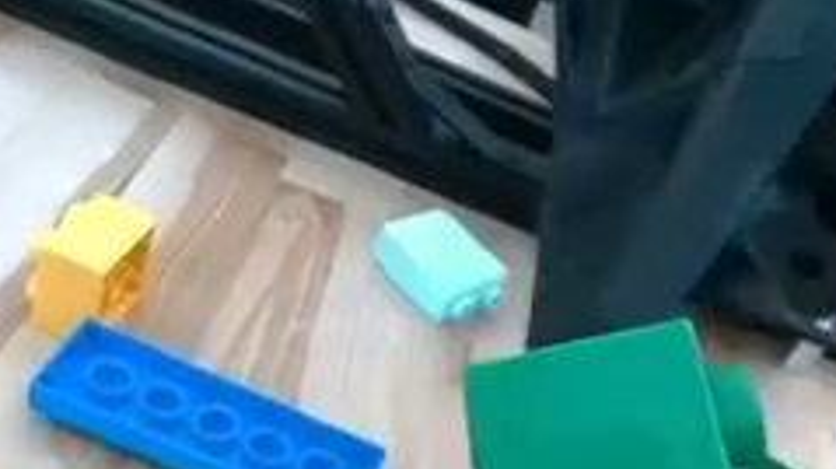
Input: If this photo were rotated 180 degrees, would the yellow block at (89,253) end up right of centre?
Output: Yes.
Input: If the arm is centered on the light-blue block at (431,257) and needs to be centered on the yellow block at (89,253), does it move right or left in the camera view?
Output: Left.
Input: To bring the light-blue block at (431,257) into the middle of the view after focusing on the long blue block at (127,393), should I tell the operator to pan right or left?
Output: Right.
